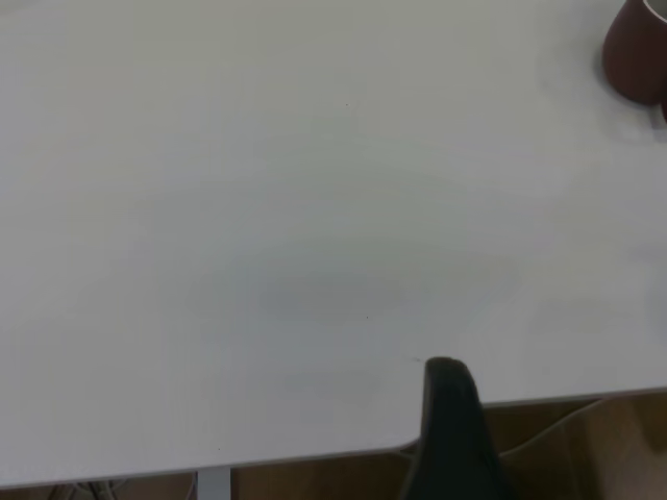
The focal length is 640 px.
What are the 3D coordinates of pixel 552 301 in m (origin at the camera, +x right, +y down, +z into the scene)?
(0.163, 0.034, 0.492)

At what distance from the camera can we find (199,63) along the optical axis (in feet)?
1.94

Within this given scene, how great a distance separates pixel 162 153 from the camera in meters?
0.55

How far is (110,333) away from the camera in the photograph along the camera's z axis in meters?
0.49

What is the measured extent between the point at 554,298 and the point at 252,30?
1.204 ft

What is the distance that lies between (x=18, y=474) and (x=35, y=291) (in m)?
0.14

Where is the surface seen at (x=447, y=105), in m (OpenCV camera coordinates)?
(0.095, -0.135, 0.569)

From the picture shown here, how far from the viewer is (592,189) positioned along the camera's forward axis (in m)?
0.53

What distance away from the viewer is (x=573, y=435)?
1309 millimetres

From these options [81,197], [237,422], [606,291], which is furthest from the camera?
[81,197]

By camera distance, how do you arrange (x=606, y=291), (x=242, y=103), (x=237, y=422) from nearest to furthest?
(x=237, y=422), (x=606, y=291), (x=242, y=103)

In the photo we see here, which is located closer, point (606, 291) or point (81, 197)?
point (606, 291)

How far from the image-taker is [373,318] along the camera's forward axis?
19.24 inches

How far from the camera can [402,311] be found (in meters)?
0.49

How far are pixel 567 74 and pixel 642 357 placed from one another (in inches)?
10.34

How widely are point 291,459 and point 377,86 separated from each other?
0.33 meters

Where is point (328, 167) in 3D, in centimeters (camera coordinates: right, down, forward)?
(-1.0, -7.7, 54.4)

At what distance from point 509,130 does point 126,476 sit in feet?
1.34

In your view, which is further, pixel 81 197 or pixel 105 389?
pixel 81 197

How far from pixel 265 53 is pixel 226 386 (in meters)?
0.31

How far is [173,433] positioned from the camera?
45.6 cm

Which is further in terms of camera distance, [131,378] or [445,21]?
[445,21]

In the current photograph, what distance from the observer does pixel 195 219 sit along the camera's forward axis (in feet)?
1.72
